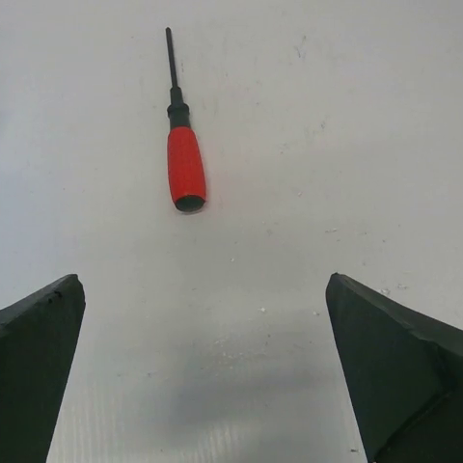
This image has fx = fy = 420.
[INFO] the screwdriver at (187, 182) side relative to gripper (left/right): Left.
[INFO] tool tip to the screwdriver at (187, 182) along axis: 10.8 centimeters.
